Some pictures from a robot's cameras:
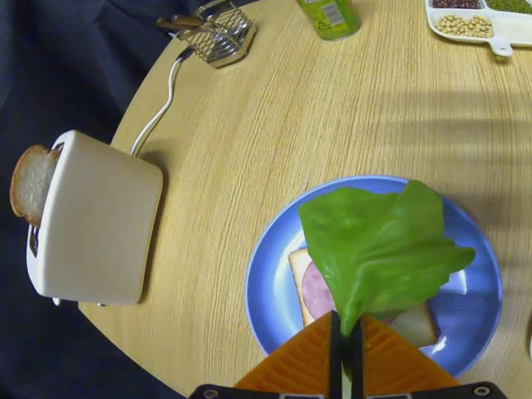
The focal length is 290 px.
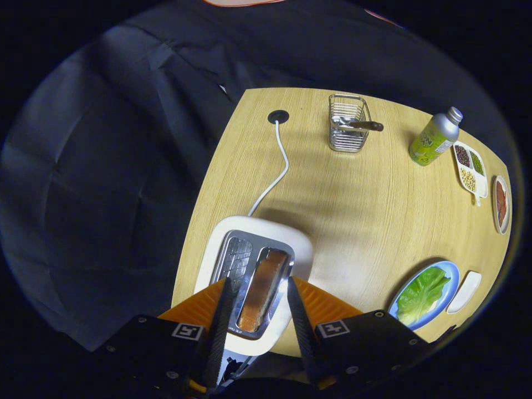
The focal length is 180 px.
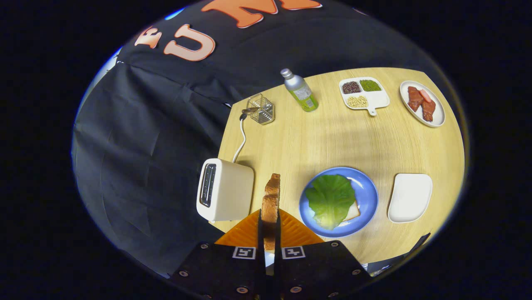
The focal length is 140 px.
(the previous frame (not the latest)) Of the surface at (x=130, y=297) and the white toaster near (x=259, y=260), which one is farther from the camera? the surface at (x=130, y=297)
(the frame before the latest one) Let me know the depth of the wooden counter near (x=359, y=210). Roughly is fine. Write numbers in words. thirty-two centimetres
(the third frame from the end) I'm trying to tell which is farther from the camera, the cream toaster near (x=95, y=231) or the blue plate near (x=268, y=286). the cream toaster
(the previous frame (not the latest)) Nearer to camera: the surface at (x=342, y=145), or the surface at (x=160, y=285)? the surface at (x=342, y=145)
